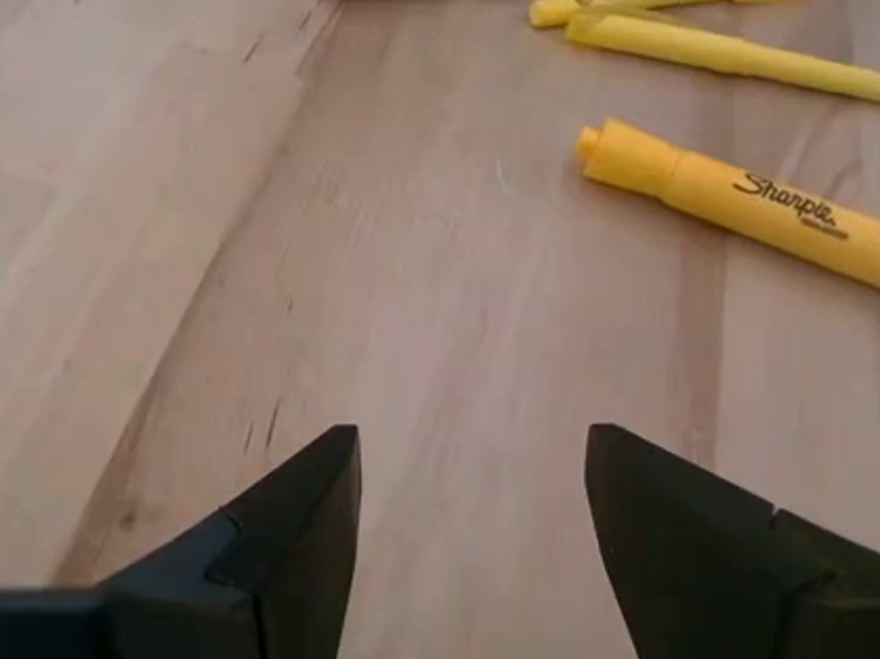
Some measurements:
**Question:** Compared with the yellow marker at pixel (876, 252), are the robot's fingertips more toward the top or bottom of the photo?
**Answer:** bottom

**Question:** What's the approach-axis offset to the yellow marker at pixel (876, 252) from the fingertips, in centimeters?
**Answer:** 9.7

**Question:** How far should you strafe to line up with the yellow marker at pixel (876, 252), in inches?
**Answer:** right 4.8

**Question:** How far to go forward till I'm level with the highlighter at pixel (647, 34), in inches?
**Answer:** 6.4

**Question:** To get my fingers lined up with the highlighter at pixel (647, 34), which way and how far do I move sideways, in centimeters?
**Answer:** right 7.0

